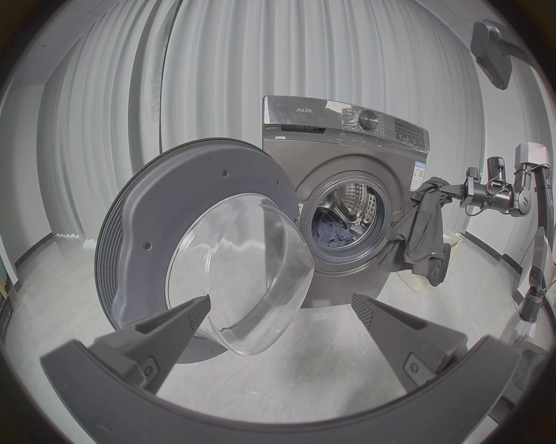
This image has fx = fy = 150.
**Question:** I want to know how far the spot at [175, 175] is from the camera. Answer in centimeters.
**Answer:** Its depth is about 13.7 cm.

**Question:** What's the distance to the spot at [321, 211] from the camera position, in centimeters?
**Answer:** I'd estimate 77.6 cm.

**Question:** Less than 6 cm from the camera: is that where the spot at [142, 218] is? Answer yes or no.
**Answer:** no

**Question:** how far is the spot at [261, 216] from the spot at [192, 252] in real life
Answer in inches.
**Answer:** It comes to 5.4 in.

